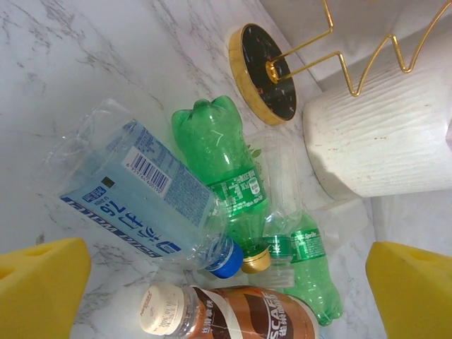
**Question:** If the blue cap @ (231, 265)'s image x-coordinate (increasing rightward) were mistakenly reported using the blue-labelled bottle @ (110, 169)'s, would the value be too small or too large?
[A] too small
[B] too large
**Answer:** [A] too small

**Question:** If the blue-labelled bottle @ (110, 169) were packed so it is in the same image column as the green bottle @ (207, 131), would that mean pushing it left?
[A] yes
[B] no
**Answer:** [B] no

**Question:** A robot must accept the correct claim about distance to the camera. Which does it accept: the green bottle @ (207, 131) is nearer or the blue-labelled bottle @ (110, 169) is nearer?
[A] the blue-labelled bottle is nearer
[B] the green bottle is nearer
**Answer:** [A] the blue-labelled bottle is nearer

